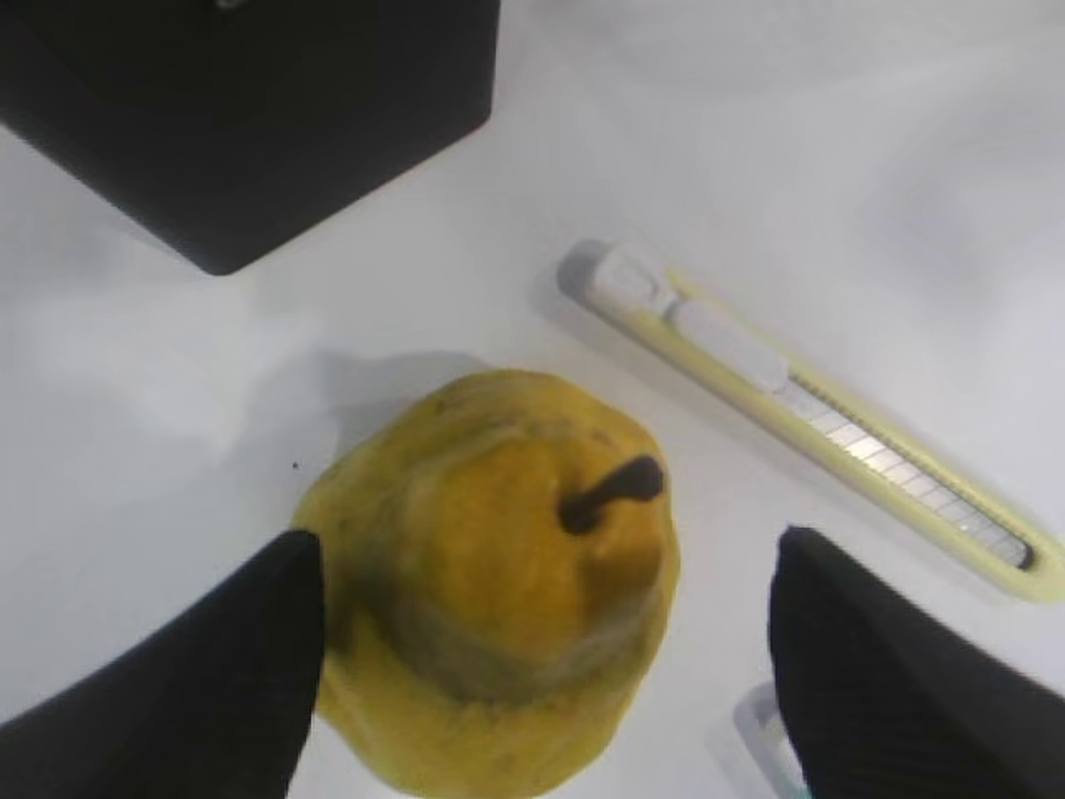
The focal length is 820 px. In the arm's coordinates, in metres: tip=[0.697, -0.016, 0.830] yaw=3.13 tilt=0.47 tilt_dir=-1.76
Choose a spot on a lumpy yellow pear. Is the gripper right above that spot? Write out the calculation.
Lumpy yellow pear: at (500, 566)
Going straight down, the gripper lands at: (548, 589)
Error right in the image ≈ -0.008 m
Error up in the image ≈ 0.006 m
Image right, in the arm's axes = (cos(yaw), sin(yaw)) = (cos(3.13), sin(3.13)) = (-1.000, 0.012)
Image up, in the arm's axes = (-sin(yaw), cos(yaw)) = (-0.012, -1.000)
Move = error right · image right + error up · image up = -0.008 · (-1.000, 0.012) + 0.006 · (-0.012, -1.000) = (0.008, -0.006) m
Target = tip + move = (0.697, -0.016) + (0.008, -0.006) = (0.705, -0.022) m
Length of the move = √(0.008² + (-0.006)²) = 0.010 m
Lined up (within 0.02 m)? 0.010 < 0.02, so yes
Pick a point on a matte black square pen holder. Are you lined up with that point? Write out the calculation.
Matte black square pen holder: at (250, 100)
Going straight down, the gripper lands at: (548, 589)
Error right in the image ≈ -0.045 m
Error up in the image ≈ 0.071 m
Image right, in the arm's axes = (cos(yaw), sin(yaw)) = (cos(3.13), sin(3.13)) = (-1.000, 0.012)
Image up, in the arm's axes = (-sin(yaw), cos(yaw)) = (-0.012, -1.000)
Move = error right · image right + error up · image up = -0.045 · (-1.000, 0.012) + 0.071 · (-0.012, -1.000) = (0.044, -0.072) m
Target = tip + move = (0.697, -0.016) + (0.044, -0.072) = (0.741, -0.088) m
Length of the move = √(0.044² + (-0.072)²) = 0.084 m
Lined up (within 0.02 m)? 0.084 ≥ 0.02, so no
